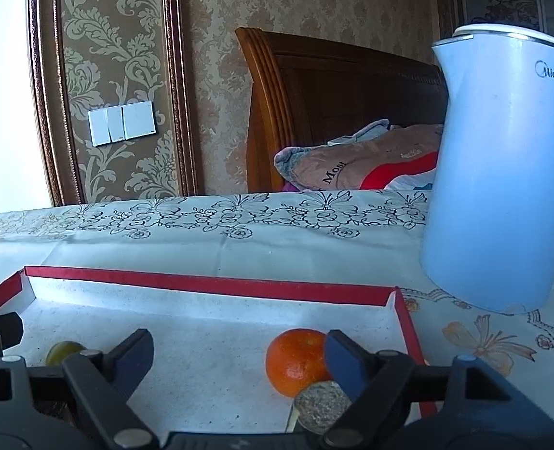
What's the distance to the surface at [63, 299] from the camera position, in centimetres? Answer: The surface at [63, 299] lies at roughly 26.5 centimetres from the camera.
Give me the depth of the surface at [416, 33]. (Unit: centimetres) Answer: The camera sees the surface at [416, 33] at a depth of 193.6 centimetres.
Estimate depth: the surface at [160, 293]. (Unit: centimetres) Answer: Relative to the camera, the surface at [160, 293] sits at a depth of 25.3 centimetres.
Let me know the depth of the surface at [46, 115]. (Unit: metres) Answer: In camera coordinates, the surface at [46, 115] has a depth of 0.658 metres.
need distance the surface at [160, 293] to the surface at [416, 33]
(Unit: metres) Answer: Measured point to point, the surface at [160, 293] and the surface at [416, 33] are 2.332 metres apart.
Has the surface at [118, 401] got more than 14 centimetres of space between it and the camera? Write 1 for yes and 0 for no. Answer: 0
